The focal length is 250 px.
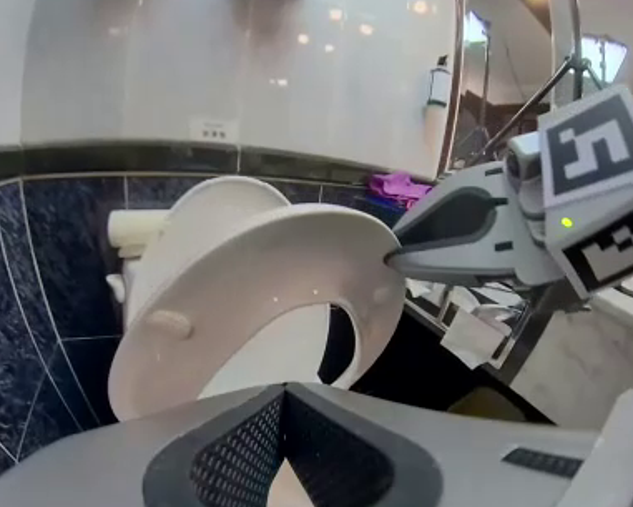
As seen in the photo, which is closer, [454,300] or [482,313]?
[482,313]

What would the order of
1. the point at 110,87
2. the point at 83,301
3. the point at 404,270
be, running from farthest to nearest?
the point at 83,301 > the point at 110,87 > the point at 404,270

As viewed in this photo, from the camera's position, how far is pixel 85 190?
36.7 centimetres

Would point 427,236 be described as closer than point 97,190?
Yes

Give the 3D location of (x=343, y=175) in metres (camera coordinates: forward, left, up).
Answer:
(0.663, -0.073, 0.209)

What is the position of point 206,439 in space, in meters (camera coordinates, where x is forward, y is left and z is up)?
(0.059, 0.031, -0.055)

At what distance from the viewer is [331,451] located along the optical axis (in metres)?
0.07

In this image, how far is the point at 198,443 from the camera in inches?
2.24

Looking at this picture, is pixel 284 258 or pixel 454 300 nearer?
pixel 284 258

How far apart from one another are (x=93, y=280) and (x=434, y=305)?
2.487 feet

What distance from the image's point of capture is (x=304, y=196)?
62.9cm

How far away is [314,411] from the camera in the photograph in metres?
0.08

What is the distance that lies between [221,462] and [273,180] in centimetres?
56.7

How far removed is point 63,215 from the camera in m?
0.36

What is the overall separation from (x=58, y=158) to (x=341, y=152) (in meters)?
0.64

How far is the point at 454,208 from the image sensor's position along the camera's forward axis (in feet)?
0.66

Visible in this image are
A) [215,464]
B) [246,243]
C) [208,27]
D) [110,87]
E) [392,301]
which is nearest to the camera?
[215,464]

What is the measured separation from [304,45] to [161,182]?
1.457ft

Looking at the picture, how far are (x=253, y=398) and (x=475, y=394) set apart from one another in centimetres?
90.3

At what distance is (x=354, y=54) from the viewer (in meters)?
0.55

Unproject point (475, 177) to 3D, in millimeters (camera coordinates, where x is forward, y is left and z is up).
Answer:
(187, -130, 61)

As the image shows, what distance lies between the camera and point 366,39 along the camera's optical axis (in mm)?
546

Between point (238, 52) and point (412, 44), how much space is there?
53.1cm
